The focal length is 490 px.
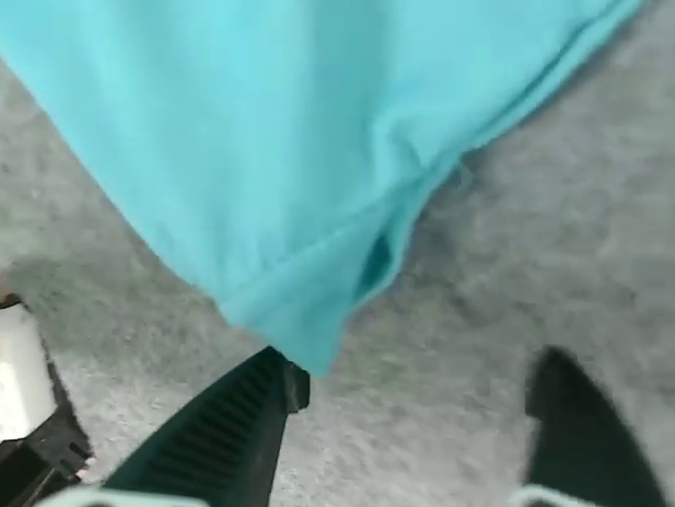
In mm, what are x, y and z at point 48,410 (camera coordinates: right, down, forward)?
(-122, 66, 211)

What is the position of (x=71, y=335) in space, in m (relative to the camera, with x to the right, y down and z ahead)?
(-0.101, 0.031, 0.190)

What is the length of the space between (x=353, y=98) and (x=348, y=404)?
0.330 ft

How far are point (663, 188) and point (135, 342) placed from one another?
16.9 cm

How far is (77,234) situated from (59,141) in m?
0.031

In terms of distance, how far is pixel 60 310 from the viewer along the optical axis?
18.5 centimetres

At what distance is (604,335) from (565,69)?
2.63 inches

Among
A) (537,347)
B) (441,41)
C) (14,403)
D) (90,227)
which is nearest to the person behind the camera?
(441,41)

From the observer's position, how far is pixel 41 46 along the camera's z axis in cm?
13.8

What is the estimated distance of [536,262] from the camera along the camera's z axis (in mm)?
122

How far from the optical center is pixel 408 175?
107 millimetres

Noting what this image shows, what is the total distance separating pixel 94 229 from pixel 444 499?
149mm

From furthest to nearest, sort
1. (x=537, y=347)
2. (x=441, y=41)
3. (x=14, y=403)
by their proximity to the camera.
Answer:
(x=14, y=403), (x=537, y=347), (x=441, y=41)

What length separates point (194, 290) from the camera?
162 millimetres

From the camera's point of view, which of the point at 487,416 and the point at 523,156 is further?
the point at 487,416

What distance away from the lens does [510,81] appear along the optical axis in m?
0.104

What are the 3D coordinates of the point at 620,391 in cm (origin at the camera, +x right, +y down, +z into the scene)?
(7.5, 3.7, 13.0)

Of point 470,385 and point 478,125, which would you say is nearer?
point 478,125

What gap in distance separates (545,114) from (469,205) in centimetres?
2.6

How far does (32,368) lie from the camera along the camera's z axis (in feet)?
0.643

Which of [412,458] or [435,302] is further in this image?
[412,458]

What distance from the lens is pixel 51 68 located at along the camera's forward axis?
0.139 meters

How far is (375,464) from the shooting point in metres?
0.172
